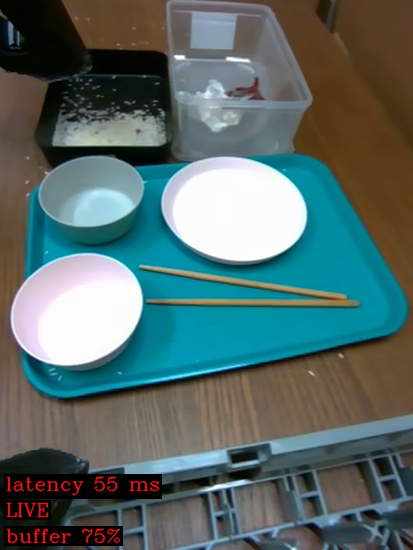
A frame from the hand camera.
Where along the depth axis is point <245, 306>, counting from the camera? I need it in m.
0.435
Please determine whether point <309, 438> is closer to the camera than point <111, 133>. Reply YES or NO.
YES
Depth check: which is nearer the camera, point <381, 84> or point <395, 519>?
point <395, 519>
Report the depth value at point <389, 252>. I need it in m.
0.502
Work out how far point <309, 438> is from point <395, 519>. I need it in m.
0.117
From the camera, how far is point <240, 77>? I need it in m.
0.703
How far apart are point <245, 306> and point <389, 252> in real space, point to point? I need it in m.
0.214
